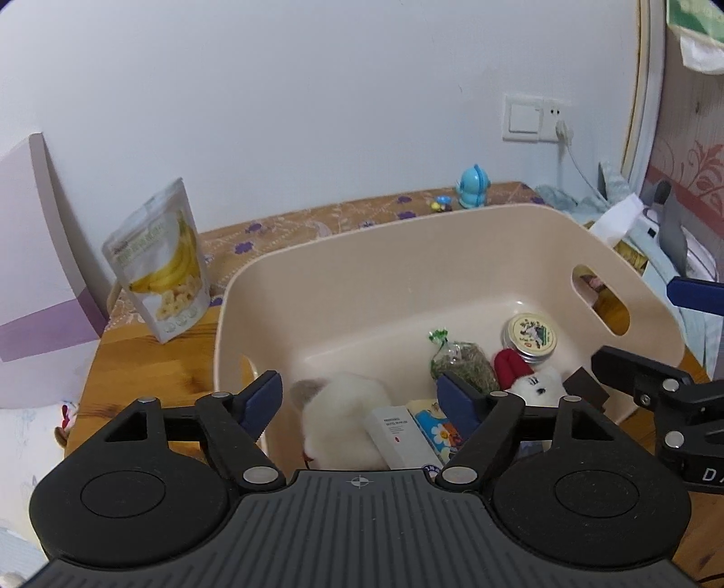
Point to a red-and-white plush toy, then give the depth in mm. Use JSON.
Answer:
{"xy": [530, 378], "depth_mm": 229}

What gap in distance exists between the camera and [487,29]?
38.6cm

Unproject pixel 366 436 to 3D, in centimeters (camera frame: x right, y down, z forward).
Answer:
(0.4, 9.1, 20.7)

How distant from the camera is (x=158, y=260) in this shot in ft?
0.999

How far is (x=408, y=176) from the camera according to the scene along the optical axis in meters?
0.545

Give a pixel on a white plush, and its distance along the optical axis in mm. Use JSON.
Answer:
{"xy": [340, 412], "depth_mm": 219}

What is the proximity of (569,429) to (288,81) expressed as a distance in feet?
1.647

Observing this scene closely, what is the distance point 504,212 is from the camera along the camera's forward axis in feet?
0.917

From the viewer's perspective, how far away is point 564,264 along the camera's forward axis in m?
0.277

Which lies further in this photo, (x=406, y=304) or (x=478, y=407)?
(x=406, y=304)

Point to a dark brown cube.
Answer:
(584, 389)

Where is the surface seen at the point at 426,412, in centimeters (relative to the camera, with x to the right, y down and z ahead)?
(4.6, 8.1, 22.3)

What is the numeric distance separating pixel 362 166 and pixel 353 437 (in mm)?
432

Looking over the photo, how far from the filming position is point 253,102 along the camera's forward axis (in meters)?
0.413

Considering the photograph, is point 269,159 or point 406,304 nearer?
point 406,304

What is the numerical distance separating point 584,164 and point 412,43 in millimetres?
469

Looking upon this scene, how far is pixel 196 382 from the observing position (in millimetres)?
306

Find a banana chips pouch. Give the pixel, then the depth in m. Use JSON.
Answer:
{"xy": [159, 267], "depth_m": 0.309}

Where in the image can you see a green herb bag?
(462, 369)

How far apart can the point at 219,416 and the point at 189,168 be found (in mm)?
489

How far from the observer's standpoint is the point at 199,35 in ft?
1.055

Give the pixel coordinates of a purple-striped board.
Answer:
(36, 253)

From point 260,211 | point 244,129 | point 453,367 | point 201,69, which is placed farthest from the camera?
point 260,211
